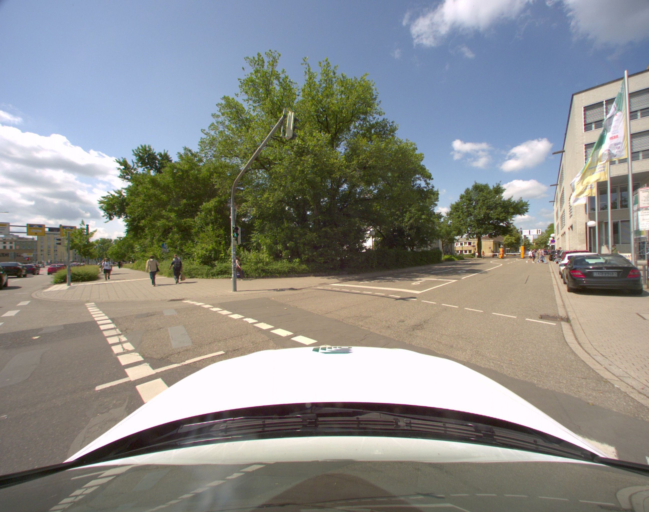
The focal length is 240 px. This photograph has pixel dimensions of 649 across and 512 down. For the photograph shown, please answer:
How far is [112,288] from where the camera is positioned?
13.5 m

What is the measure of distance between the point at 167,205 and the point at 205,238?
10683mm

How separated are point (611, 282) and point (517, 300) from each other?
3.30 meters

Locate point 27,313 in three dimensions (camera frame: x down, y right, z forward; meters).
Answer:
(1.84, -9.50, 7.66)

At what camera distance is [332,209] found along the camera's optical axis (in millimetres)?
19743

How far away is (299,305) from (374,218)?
19452 millimetres

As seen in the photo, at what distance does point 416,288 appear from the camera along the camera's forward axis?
10.5m

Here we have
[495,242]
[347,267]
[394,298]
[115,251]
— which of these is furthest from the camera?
[495,242]

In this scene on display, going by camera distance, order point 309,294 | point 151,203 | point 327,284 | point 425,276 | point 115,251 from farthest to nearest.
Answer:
1. point 115,251
2. point 151,203
3. point 425,276
4. point 327,284
5. point 309,294

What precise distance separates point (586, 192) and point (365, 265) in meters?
19.1

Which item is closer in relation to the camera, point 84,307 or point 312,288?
point 84,307

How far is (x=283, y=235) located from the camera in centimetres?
1848

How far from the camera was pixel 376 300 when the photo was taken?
8.08 m

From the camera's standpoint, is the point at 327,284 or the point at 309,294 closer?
the point at 309,294

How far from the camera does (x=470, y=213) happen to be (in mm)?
58432

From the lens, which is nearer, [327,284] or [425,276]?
[327,284]

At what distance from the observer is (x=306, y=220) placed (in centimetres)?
2132

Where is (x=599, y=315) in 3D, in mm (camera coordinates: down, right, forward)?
(1435, 6438, 5778)

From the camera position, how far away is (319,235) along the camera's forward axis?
20.3 m

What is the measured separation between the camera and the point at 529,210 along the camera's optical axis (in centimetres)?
5514

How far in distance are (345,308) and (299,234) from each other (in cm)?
1267

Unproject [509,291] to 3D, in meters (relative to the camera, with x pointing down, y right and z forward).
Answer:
(1.45, 7.08, 9.53)

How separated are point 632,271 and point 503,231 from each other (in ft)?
194
